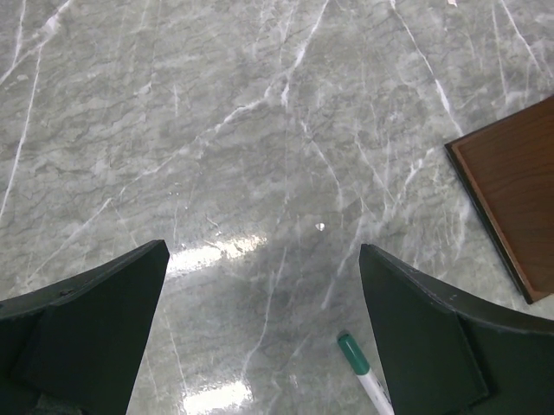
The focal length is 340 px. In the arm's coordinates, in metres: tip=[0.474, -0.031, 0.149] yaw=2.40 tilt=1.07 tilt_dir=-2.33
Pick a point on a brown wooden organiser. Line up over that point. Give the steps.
Brown wooden organiser: at (503, 162)
Going straight down, the gripper lands at: (262, 261)
Offset right in the picture ≈ 0.173 m
Offset up in the picture ≈ 0.070 m
Picture right, in the arm's axes = (cos(yaw), sin(yaw)) = (cos(2.40), sin(2.40)) = (-0.737, 0.675)
Picture up, in the arm's axes = (-sin(yaw), cos(yaw)) = (-0.675, -0.737)
Move = offset right × picture right + offset up × picture up = 0.173 × (-0.737, 0.675) + 0.070 × (-0.675, -0.737) = (-0.175, 0.065) m
New position = tip + move = (0.474, -0.031) + (-0.175, 0.065) = (0.299, 0.034) m
Distance to move = √((-0.175)² + 0.065²) = 0.187 m
Lined up before moving (within 0.02 m)? 0.187 ≥ 0.02, so no
